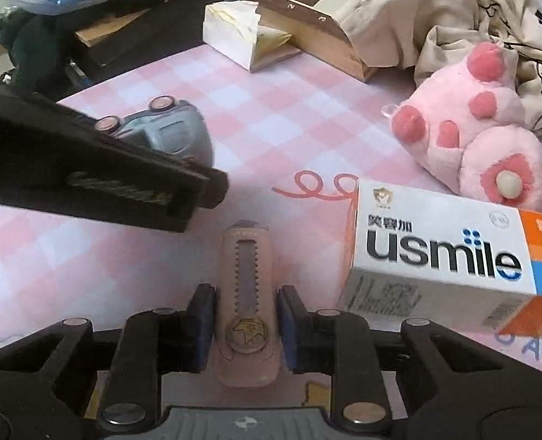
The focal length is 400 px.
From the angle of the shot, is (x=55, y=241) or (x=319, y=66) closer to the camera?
(x=55, y=241)

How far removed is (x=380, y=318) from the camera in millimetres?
187

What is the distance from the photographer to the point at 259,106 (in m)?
0.294

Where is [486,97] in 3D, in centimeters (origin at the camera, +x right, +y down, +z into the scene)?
(11.8, -6.4, 19.3)

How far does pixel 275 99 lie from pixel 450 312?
0.663 ft

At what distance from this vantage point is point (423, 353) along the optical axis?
0.074 metres

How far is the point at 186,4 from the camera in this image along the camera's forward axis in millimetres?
358

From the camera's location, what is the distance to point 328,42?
31.1cm

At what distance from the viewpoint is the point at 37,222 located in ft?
0.710

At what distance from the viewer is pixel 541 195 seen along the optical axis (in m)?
0.187

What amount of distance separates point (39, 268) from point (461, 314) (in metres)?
0.217

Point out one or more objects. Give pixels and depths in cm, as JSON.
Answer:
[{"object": "cutter", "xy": [246, 309], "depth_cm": 12.8}]

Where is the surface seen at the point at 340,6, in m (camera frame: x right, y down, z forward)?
(0.060, -0.174, 0.301)

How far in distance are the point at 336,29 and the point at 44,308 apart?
0.923 ft

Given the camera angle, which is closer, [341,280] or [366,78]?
[341,280]

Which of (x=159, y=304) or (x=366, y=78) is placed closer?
(x=159, y=304)

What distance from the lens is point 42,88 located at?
1.177ft

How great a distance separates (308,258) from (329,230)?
0.075 ft
